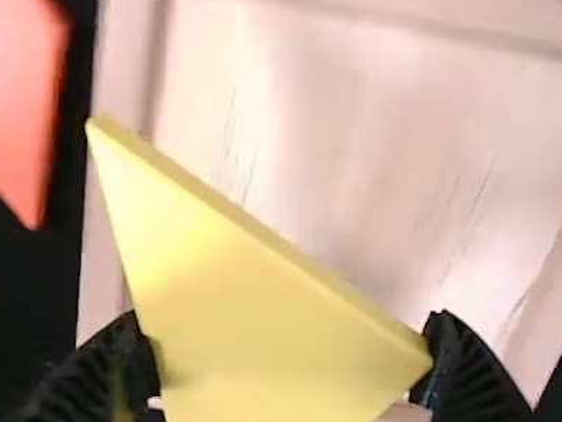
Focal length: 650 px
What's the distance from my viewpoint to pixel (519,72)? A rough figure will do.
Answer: 15 cm
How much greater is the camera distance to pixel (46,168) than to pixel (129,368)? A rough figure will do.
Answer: 5 cm
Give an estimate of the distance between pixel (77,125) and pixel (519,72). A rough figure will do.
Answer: 10 cm
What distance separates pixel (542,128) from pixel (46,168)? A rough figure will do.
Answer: 12 cm
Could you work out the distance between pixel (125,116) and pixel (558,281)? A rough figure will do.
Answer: 11 cm
